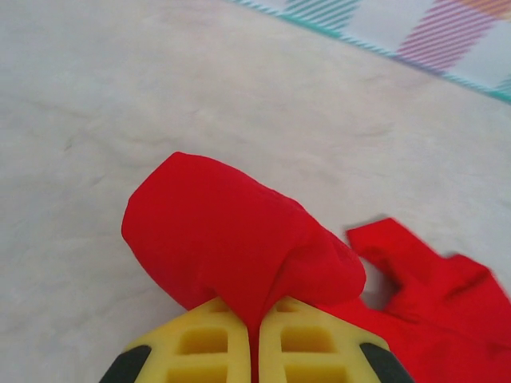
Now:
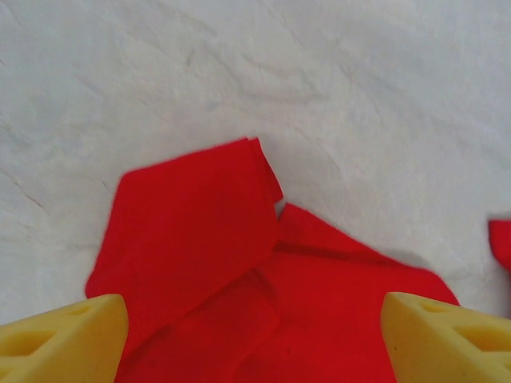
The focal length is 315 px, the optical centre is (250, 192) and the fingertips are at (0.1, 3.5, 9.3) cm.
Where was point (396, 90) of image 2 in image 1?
[246, 142]
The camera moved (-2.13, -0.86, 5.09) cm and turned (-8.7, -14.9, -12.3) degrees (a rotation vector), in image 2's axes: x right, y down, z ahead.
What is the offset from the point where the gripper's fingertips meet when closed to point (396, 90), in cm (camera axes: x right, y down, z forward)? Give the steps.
Same point in image 1: (246, 142)
Lens distortion: small
Without the rotation = (246, 142) rotated by (8.7, 14.9, 12.3) degrees = (348, 98)
Disparity in x = 348 − 396 = -48 px
Pixels from centre = 348 − 250 = 98 px
Depth = (focal length × move right − pixels from centre × move ahead) ÷ disparity = (315 × (-2.13) − 98 × 5.09) ÷ (-48) = (-670.95 − 498.82) ÷ (-48) = -1169.77 ÷ (-48) = 24.4 cm
Right of the camera = (x − centre x) × depth ÷ focal length = (396 − 250) × 24.4 ÷ 315 = 11.3 cm
Down from the camera = (y − centre y) × depth ÷ focal length = (90 − 192) × 24.4 ÷ 315 = -7.9 cm
From the fingertips = (right, down, depth) − fingertips = (11.3, -7.9, 24.4) − (0.1, 3.5, 9.3) = (11.2, -11.4, 15.1) cm
Would the fingertips close on that exact spot? no
